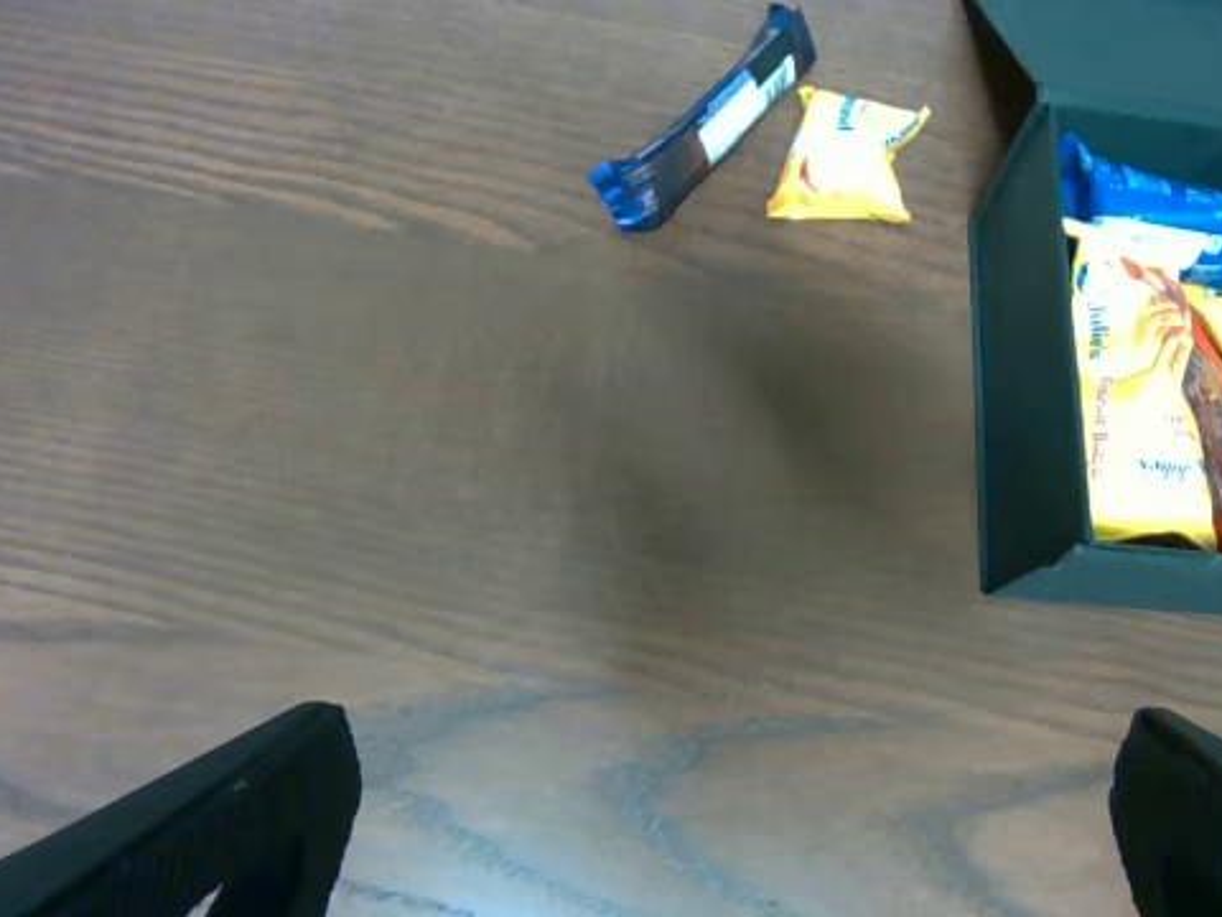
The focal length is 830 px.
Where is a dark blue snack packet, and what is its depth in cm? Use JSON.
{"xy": [640, 182], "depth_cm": 35.4}
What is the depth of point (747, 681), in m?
0.311
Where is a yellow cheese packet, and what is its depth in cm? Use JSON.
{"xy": [838, 182], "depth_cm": 36.4}
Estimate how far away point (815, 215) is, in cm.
38.2
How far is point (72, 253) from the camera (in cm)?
34.8
